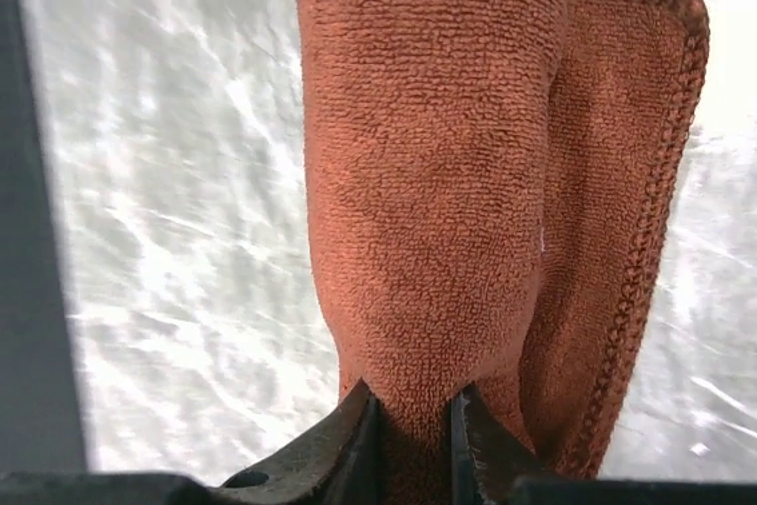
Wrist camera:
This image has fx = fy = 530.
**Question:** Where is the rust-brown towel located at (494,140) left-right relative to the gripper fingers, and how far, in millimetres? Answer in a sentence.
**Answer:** Measured left/right from the fingertips, the rust-brown towel located at (494,140) sits 17 mm right.

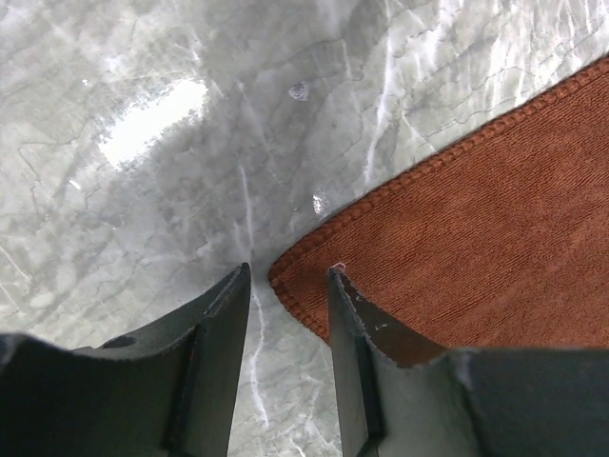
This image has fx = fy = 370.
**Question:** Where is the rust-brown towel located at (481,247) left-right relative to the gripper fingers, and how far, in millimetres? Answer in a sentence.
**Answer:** Measured left/right from the fingertips, the rust-brown towel located at (481,247) sits 84 mm right.

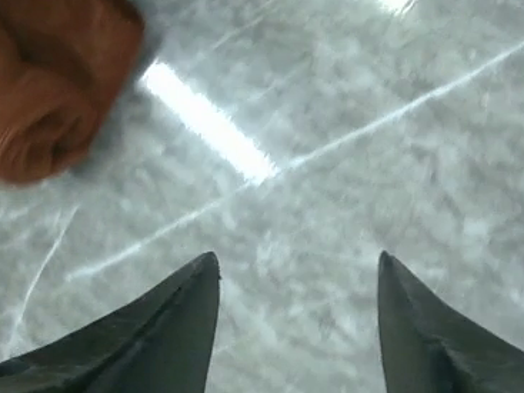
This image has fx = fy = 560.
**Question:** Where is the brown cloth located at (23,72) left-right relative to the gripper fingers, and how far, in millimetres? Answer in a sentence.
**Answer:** Measured left/right from the fingertips, the brown cloth located at (23,72) sits 141 mm left.

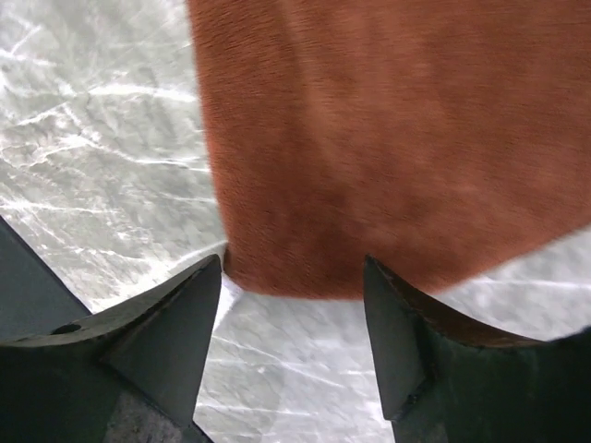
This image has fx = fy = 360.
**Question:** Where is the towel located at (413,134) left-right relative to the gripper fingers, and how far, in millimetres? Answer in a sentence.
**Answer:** Measured left/right from the fingertips, the towel located at (413,134) sits 46 mm right.

